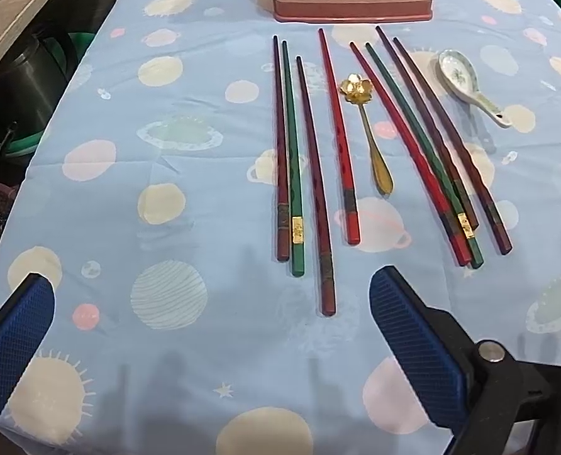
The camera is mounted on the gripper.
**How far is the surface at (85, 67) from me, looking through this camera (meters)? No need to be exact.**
0.35 meters

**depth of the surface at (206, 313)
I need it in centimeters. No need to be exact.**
23 centimeters

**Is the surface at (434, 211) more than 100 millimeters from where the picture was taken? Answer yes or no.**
yes

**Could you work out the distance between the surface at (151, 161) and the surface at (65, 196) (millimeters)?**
75 millimeters

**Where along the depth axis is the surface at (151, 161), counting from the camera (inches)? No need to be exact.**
11 inches

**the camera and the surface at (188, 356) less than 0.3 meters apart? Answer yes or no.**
yes

